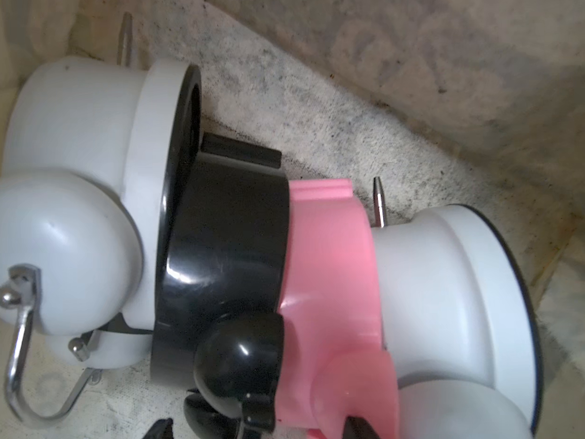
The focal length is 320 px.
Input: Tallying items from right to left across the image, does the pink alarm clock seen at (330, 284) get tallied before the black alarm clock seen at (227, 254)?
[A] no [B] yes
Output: B
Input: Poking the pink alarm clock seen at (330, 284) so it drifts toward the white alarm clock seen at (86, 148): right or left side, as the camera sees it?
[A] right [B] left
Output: A
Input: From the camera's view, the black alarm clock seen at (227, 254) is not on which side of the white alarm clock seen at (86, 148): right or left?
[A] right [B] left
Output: B
